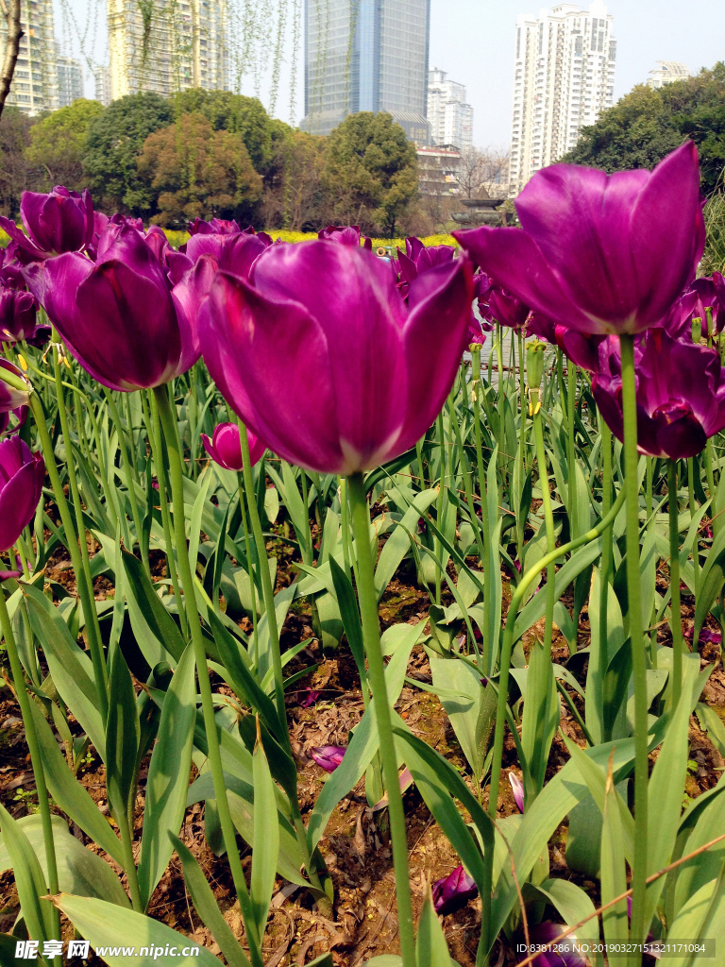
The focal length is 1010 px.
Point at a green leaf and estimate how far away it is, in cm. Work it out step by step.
Location: (167, 775)
Endpoints: (144, 905), (191, 644)
Size in the image = √((191 - 144)² + (905 - 644)²) = 265 px
Physical size ≈ 11.9 cm
Depth = focal length × physical size / size in the image = 1010 × 11.9 / 265 = 45.4 cm
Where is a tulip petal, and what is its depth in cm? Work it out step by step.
Location: (273, 371)
Endpoints: (216, 275), (332, 472)
Size in the image = √((332 - 216)² + (472 - 275)²) = 229 px
Physical size ≈ 6.5 cm
Depth = focal length × physical size / size in the image = 1010 × 6.5 / 229 = 28.7 cm
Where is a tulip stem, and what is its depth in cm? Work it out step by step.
Location: (634, 648)
Endpoints: (630, 338), (639, 958)
Size in the image = √((639 - 630)² + (958 - 338)²) = 620 px
Physical size ≈ 20.3 cm
Depth = focal length × physical size / size in the image = 1010 × 20.3 / 620 = 33.1 cm
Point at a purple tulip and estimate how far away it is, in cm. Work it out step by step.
Location: (334, 351)
Endpoints: (203, 346), (458, 357)
Size in the image = √((458 - 203)² + (357 - 346)²) = 255 px
Physical size ≈ 7.2 cm
Depth = focal length × physical size / size in the image = 1010 × 7.2 / 255 = 28.5 cm
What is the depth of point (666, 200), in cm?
31.6
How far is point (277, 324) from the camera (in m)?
0.282
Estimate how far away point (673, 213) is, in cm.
31.6
